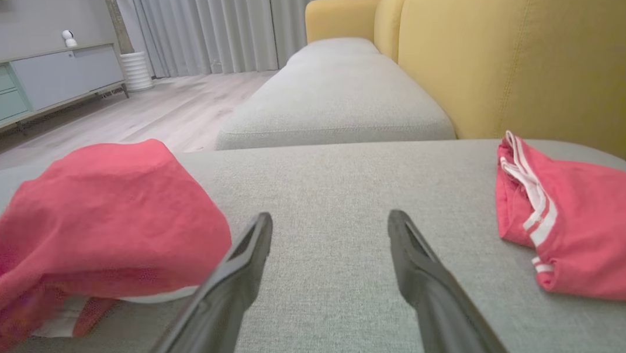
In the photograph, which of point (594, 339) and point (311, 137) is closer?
point (594, 339)

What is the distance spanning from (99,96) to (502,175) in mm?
3670

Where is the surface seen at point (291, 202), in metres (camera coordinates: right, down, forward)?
(-0.022, 0.026, 0.288)

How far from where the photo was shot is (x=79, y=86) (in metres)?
2.376

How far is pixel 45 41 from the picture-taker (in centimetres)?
238.2

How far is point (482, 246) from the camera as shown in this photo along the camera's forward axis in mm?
215

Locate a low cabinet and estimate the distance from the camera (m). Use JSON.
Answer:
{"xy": [27, 80], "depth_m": 1.959}

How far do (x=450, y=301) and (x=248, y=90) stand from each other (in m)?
2.884

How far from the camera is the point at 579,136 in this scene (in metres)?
0.511

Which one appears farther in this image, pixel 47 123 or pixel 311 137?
pixel 47 123

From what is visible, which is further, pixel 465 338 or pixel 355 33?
pixel 355 33

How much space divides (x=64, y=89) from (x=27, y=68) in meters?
0.289

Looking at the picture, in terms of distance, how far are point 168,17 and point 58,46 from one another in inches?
55.01

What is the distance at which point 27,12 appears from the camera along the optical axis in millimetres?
2227

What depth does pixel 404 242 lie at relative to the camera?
87 millimetres

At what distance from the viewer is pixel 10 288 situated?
0.445 ft

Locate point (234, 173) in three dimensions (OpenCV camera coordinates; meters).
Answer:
(-0.097, -0.003, 0.360)

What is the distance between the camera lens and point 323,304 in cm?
18.6
